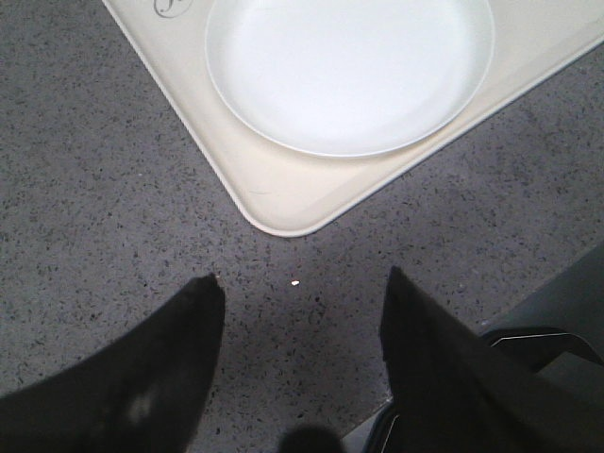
Compute the depth of pixel column 114, row 149 in camera coordinates. No need to be exact. From where the picture was taken, pixel column 114, row 149 is about 12 in away.
distance camera pixel column 383, row 387
No need to be exact. The distance between the lens and pixel column 383, row 387 is 9 in.
Report the depth value at pixel column 504, row 259. No need to be exact. Judging by eye, pixel column 504, row 259 is 10 in from the camera.
Now find how far pixel column 114, row 149 is from pixel column 383, row 387. No need to be exact. The vector from pixel column 383, row 387 to pixel column 114, row 149 has a length of 9 in.
